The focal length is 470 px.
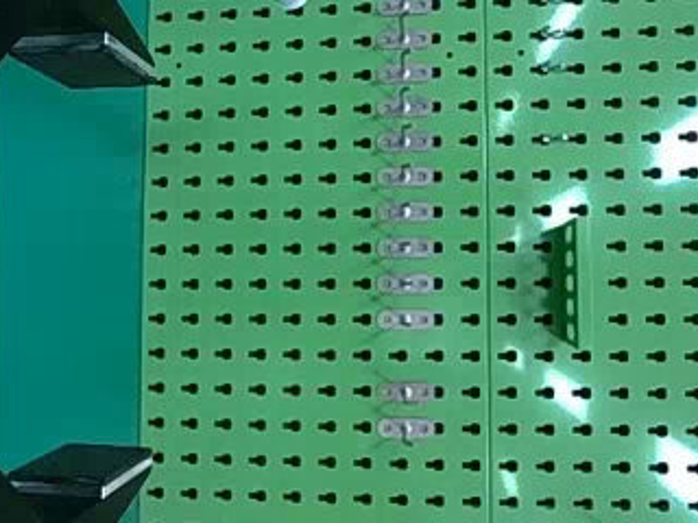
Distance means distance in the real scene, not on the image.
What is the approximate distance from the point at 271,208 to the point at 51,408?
1.193 feet

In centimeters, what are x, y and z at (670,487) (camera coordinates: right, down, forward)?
(43.0, 30.3, 58.9)

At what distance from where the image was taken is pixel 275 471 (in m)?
0.669

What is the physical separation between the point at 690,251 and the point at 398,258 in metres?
0.396

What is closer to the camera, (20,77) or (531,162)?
(20,77)

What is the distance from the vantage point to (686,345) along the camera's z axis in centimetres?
59.4

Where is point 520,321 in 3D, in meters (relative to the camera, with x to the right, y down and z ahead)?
(0.235, 0.082, 0.628)

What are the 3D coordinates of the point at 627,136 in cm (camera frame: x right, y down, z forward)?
(38.4, -17.3, 61.9)

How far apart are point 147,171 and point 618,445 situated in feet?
2.532

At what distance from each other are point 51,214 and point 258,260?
0.252 m

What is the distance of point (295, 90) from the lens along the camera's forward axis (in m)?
0.692

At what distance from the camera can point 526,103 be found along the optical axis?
641mm

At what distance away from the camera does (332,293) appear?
2.195 ft

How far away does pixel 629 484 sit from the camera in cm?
59.7

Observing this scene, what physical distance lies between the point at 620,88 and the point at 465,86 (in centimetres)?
21.4

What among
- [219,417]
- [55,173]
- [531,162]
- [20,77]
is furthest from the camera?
[219,417]

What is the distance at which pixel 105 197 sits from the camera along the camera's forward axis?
0.655 m

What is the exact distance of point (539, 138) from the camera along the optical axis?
25.56 inches

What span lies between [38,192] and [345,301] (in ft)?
1.273

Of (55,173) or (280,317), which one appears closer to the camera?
(55,173)

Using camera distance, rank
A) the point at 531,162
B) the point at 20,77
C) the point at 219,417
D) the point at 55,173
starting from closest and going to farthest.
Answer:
the point at 20,77
the point at 55,173
the point at 531,162
the point at 219,417

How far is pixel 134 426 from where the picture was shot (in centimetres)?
69.6

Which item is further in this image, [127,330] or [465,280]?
[127,330]
